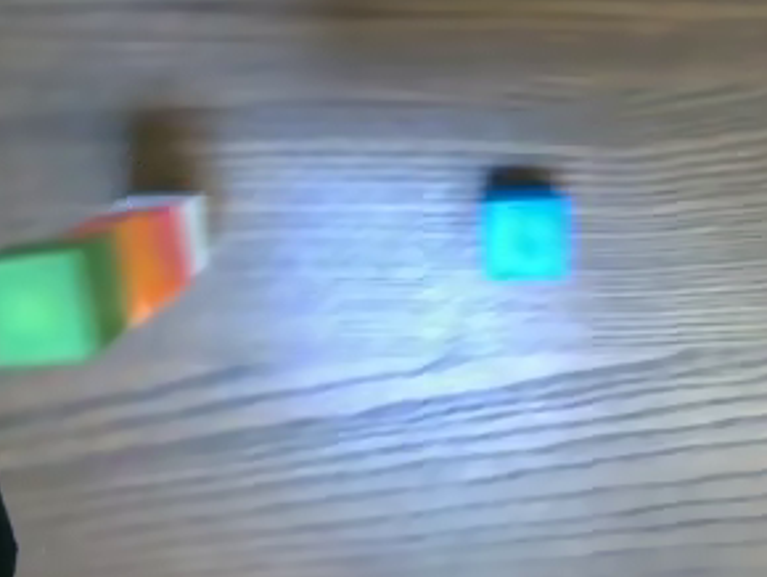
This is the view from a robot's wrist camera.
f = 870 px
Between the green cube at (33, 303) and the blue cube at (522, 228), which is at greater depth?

The blue cube.

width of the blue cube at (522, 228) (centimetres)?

Approx. 3 centimetres.

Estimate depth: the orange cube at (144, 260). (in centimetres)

Approx. 24 centimetres.

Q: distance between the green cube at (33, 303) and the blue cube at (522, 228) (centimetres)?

Approx. 14 centimetres.

